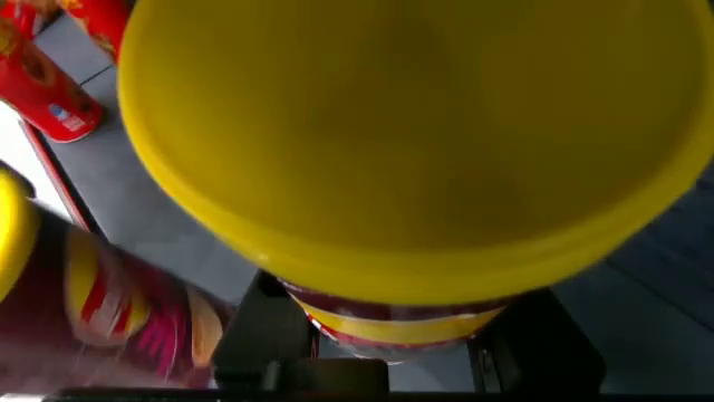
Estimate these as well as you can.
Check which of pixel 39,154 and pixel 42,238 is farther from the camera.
Pixel 39,154
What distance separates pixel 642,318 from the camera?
~26.1cm
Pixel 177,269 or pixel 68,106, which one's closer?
Pixel 177,269
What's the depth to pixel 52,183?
~40.8cm
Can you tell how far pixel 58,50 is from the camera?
~53.6cm
